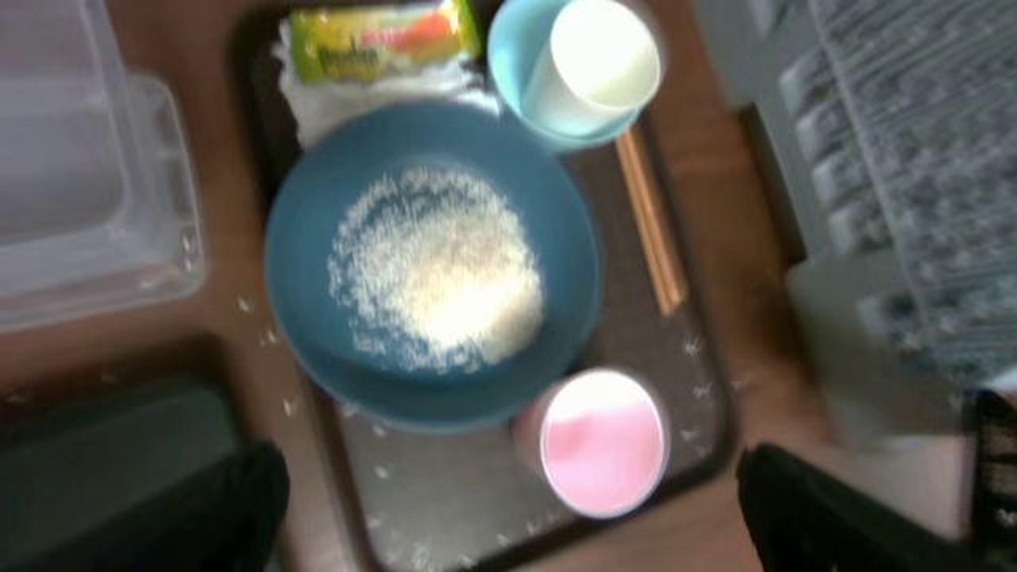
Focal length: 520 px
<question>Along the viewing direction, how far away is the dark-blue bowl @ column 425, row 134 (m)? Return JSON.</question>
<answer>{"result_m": 0.336}</answer>
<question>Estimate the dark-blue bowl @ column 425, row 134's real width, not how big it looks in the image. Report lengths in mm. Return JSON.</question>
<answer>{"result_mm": 199}</answer>
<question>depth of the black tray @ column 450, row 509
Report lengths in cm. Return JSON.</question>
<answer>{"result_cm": 33.6}</answer>
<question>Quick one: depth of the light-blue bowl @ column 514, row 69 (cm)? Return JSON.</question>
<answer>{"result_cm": 36.5}</answer>
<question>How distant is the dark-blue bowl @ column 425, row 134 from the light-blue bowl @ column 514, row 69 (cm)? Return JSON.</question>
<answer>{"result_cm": 8.5}</answer>
